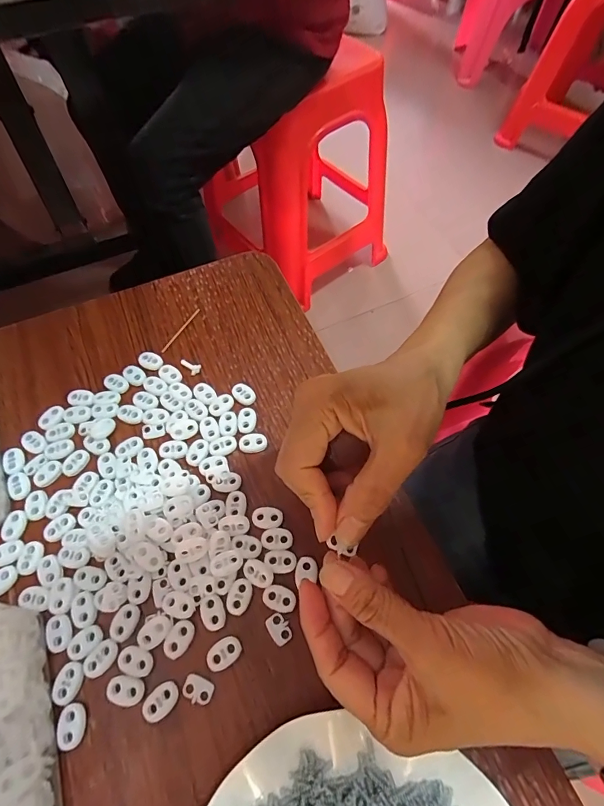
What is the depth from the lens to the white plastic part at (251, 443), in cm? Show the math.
Edges: (238, 443), (267, 443)
Real size parallel to the image plane ≈ 2.4 cm
Size in pixels = 267 − 238 = 29 px
Focal length ≈ 410 px
Depth = focal length × real size / size in pixels = 410 × 2.4 / 29 = 33.9 cm
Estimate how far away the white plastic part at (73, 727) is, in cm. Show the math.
Edges: (74, 702), (67, 752)
Real size parallel to the image plane ≈ 3.1 cm
Size in pixels = √((74 − 67)² + (752 − 702)²) = 50 px
Depth = focal length × real size / size in pixels = 410 × 3.1 / 50 = 25.4 cm
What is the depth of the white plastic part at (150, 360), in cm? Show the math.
Edges: (137, 360), (163, 360)
Real size parallel to the image plane ≈ 2.3 cm
Size in pixels = 163 − 137 = 26 px
Depth = focal length × real size / size in pixels = 410 × 2.3 / 26 = 36.3 cm
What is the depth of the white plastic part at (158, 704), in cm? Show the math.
Edges: (177, 685), (144, 718)
Real size parallel to the image plane ≈ 2.9 cm
Size in pixels = √((177 − 144)² + (718 − 685)²) = 47 px
Depth = focal length × real size / size in pixels = 410 × 2.9 / 47 = 25.3 cm
